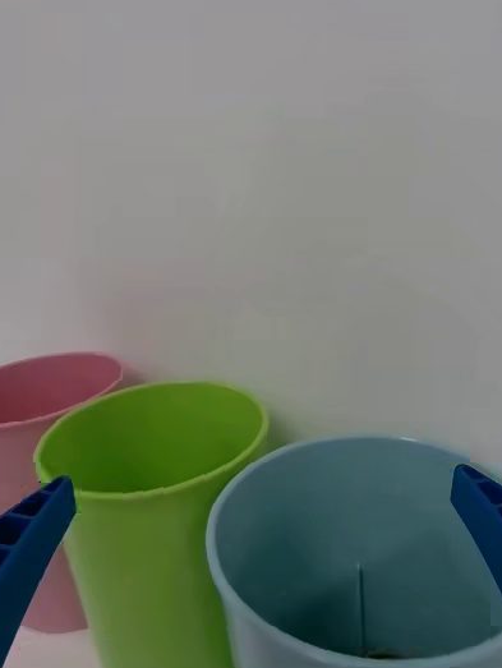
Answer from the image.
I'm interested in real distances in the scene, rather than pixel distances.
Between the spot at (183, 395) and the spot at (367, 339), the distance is 173 millimeters.
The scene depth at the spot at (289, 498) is 319 millimeters.
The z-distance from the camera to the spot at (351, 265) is 340 millimeters.
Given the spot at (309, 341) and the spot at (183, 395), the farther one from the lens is the spot at (183, 395).
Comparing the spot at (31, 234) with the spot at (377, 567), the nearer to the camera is the spot at (377, 567).
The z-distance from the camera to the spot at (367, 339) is 348 millimeters.
